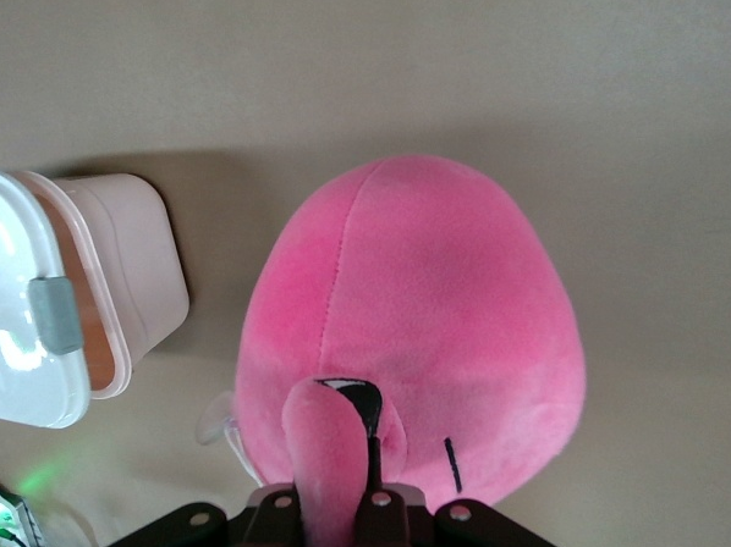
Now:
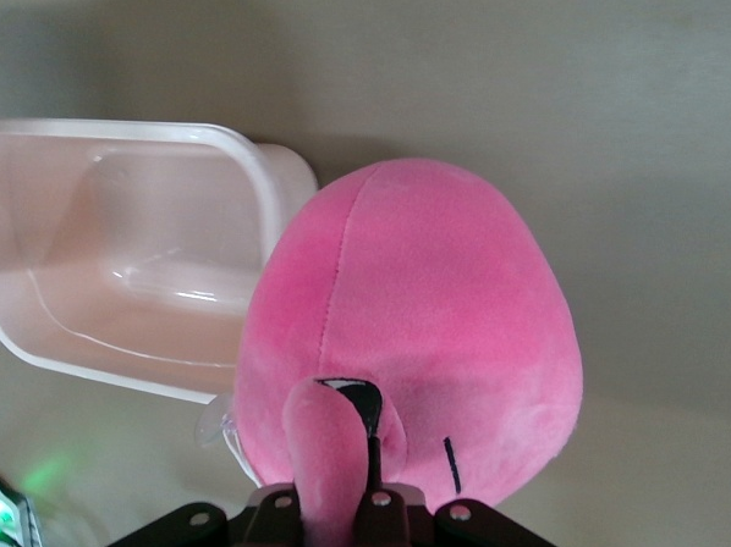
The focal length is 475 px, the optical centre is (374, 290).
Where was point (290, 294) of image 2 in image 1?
moved
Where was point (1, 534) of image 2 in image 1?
[2, 531]
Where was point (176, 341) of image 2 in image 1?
hidden
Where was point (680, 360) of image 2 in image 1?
hidden
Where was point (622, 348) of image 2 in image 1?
hidden
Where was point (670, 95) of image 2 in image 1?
[410, 92]
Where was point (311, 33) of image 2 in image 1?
[133, 79]
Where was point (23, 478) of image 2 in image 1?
[19, 482]
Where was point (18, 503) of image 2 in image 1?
[17, 504]
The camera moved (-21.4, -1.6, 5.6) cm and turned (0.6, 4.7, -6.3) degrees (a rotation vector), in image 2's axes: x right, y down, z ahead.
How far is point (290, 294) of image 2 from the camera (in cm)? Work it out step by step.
Same point in image 1: it moved, so can't triangulate
Depth: about 17.5 cm
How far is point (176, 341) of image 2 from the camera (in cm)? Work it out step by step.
Same point in image 1: hidden, so can't triangulate
Depth: about 49.9 cm
